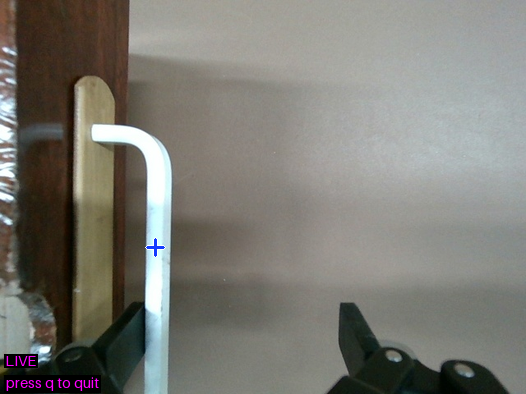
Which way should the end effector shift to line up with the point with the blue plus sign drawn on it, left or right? left
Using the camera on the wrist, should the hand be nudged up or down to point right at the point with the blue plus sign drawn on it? up
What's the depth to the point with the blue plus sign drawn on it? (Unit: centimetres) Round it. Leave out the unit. 14
